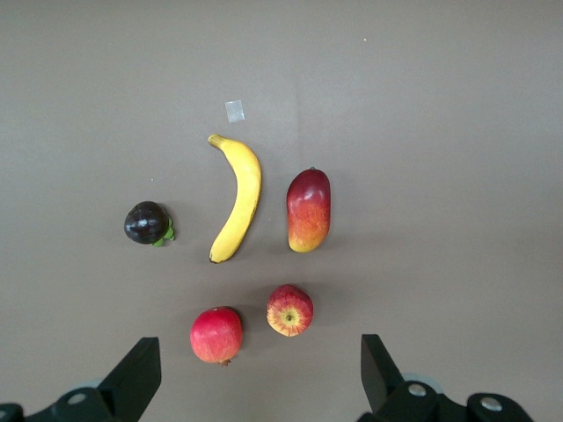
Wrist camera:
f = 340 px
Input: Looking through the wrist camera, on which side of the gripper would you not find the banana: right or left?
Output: right
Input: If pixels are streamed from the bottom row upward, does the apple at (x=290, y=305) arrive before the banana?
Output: yes
